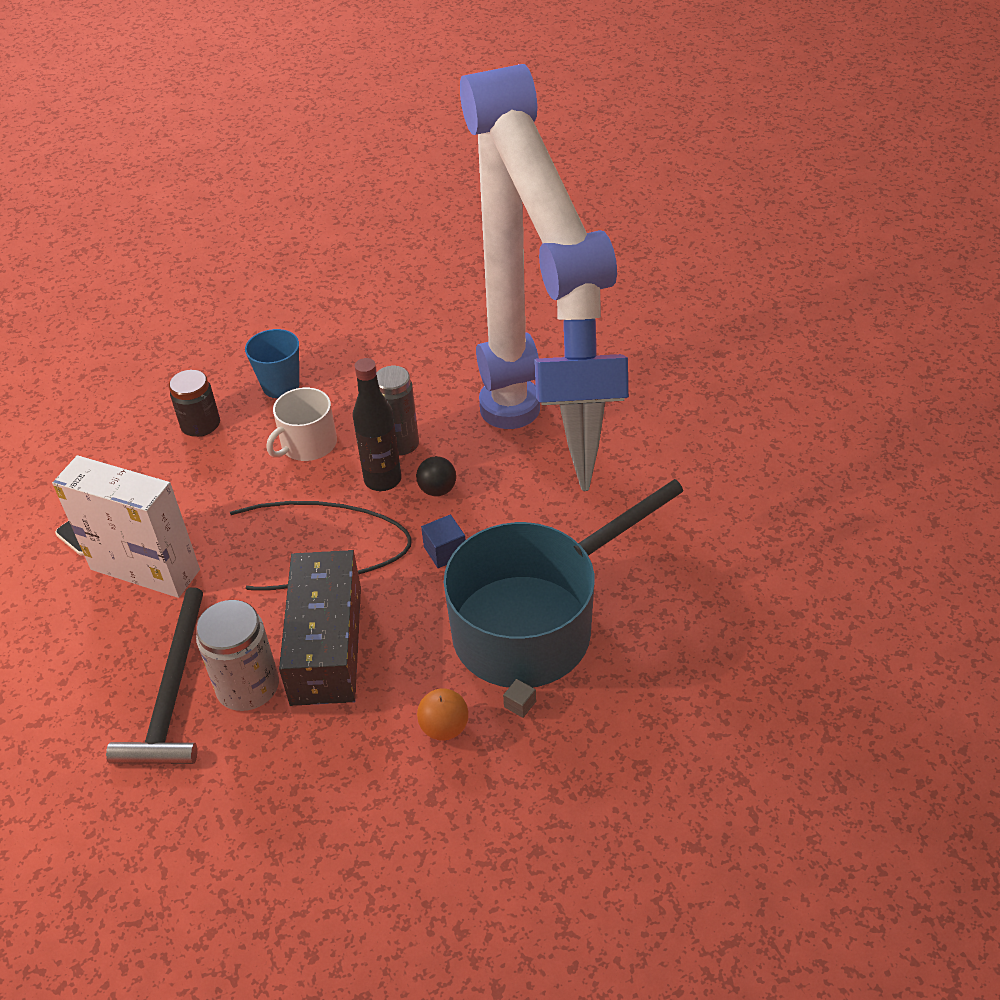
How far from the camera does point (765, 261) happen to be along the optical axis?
2235 millimetres

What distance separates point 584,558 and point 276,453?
0.56 metres

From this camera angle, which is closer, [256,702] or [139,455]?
[256,702]

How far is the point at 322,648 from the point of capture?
1.55 meters

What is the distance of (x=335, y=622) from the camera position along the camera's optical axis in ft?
5.18

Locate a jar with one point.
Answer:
[194,403]

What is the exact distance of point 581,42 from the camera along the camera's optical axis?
2872mm

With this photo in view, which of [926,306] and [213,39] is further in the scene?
[213,39]

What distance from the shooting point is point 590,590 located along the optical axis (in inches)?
63.37

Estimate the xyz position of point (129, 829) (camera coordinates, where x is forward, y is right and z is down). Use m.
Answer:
(1.475, -0.458, 0.407)

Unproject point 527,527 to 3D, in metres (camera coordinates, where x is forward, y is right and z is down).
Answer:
(1.651, 0.038, 0.038)

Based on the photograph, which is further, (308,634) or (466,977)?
(308,634)

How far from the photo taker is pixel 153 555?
1668 mm

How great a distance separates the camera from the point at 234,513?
6.017 ft

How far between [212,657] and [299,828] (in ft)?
0.78

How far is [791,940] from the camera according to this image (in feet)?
4.42

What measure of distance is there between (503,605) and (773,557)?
401 mm

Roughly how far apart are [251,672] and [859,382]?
3.640ft
